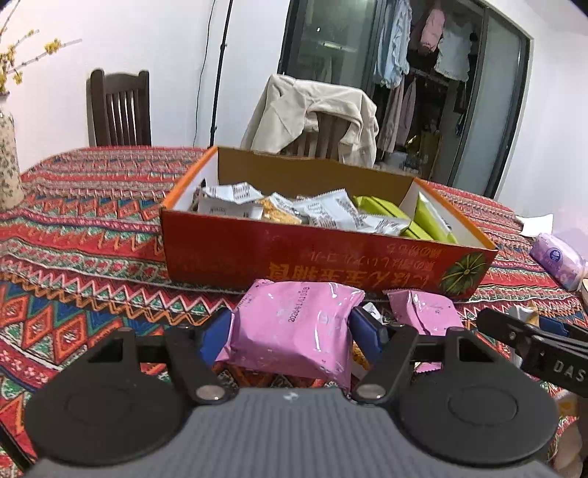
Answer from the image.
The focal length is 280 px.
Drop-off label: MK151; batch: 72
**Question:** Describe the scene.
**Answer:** A black gripper holds a shiny pink packet above a table covered with a colorful patterned cloth. Behind it is an open red box containing silver and green packets. Chairs and an open wardrobe with hanging clothes are in the background.

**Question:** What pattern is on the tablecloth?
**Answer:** It has multicolored bands of zigzags and other geometric shapes.

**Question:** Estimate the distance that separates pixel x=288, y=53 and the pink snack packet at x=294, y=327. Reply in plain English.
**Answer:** The vector from pixel x=288, y=53 to the pink snack packet at x=294, y=327 has a length of 199 cm.

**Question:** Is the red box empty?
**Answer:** No, it holds packets.

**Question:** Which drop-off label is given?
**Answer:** The drop-off label is MK151.

